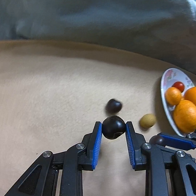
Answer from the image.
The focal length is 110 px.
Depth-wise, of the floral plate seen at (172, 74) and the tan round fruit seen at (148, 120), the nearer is the tan round fruit.
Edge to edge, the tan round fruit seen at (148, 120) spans 3.1 centimetres.
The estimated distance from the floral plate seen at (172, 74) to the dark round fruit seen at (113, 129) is 21.8 centimetres.
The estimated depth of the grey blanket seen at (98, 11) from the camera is 12.5 centimetres.
